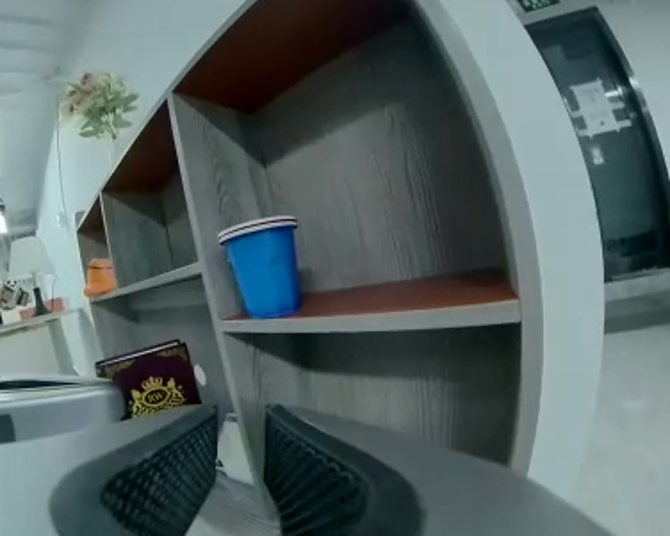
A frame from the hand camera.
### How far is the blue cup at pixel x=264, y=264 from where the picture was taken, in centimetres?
Roughly 22 centimetres from the viewpoint.

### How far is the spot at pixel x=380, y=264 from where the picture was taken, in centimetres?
Roughly 31 centimetres from the viewpoint.

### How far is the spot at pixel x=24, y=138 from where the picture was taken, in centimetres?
Roughly 132 centimetres from the viewpoint.

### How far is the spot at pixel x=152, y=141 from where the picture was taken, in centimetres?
Roughly 31 centimetres from the viewpoint.

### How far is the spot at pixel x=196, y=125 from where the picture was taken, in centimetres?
Roughly 27 centimetres from the viewpoint.

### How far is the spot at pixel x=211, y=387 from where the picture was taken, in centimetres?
Roughly 49 centimetres from the viewpoint.

